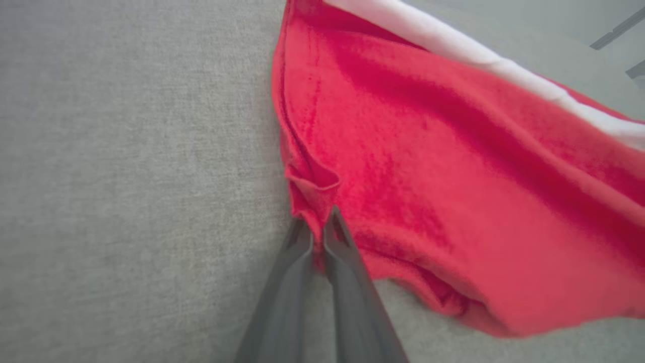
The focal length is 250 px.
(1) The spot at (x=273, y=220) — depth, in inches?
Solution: about 4.0 in
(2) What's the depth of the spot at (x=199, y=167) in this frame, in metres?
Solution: about 0.100 m
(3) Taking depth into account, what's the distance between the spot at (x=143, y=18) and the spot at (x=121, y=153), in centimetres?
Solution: about 8.3 cm
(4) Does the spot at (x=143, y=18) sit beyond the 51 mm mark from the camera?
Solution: yep
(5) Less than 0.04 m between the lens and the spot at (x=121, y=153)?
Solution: nope
